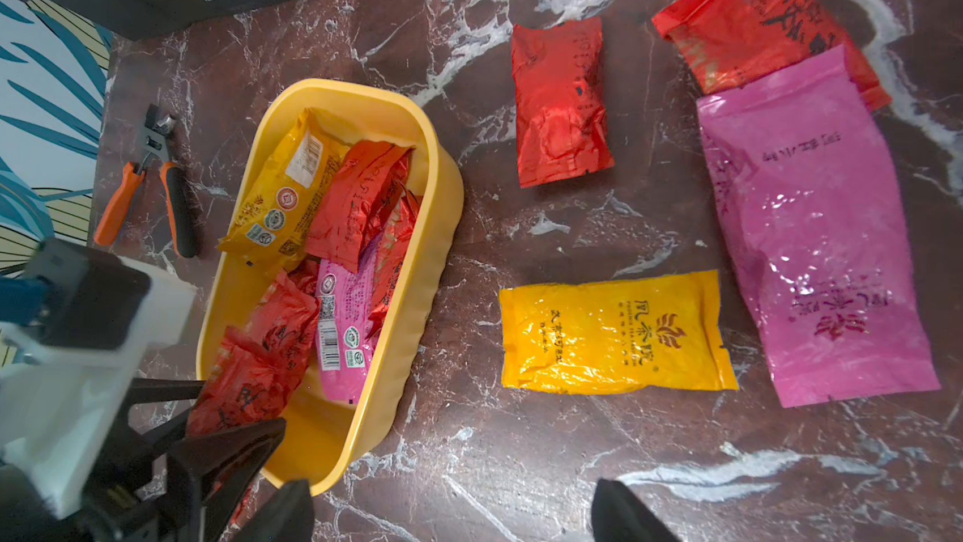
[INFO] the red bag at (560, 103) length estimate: 0.093 m.
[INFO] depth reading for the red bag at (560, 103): 0.218 m.
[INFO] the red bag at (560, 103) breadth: 0.048 m.
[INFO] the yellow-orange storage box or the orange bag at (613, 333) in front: The orange bag.
